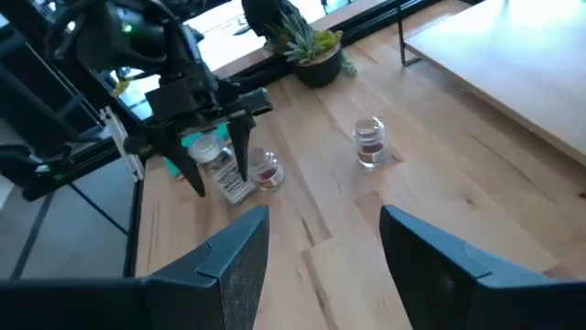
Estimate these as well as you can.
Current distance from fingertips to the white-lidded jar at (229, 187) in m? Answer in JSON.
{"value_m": 0.329}
